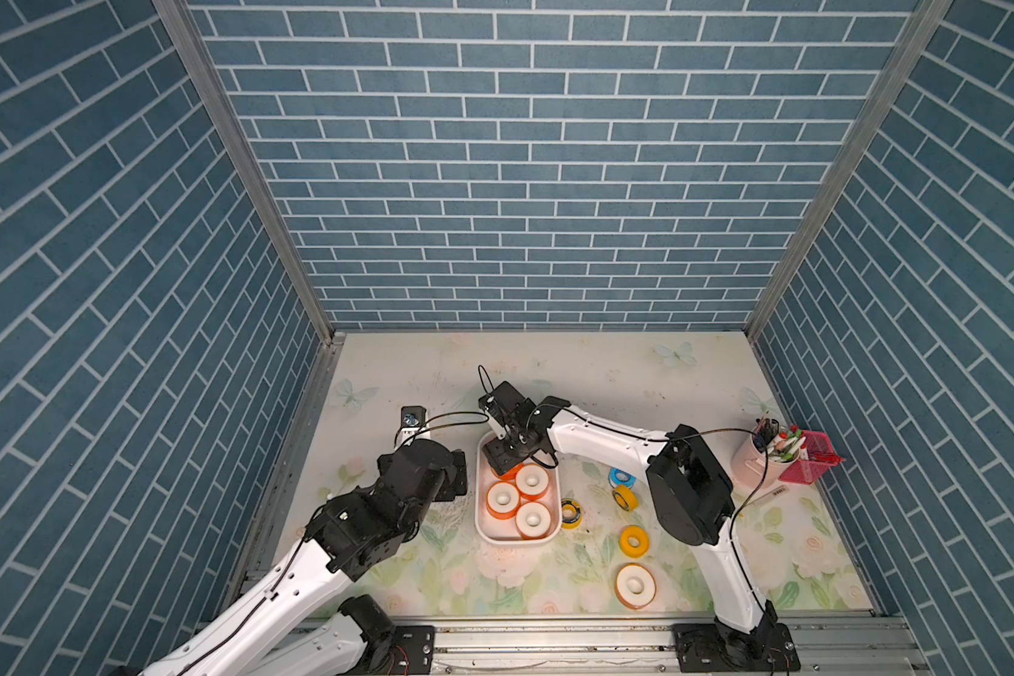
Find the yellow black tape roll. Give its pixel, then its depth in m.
(571, 510), 0.908 m
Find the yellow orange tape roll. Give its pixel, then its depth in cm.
(633, 541), 87.4 cm
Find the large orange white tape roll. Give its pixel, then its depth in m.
(503, 498), 0.919 m
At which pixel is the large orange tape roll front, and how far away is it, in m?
(636, 588), 0.820 m
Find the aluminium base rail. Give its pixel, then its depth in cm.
(524, 650), 76.8 cm
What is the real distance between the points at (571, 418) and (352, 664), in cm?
46.0
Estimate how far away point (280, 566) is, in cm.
46.4
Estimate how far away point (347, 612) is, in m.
0.65
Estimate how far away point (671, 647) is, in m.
0.77
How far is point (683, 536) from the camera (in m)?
0.56
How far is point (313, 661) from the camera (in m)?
0.56
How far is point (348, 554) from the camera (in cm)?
47.0
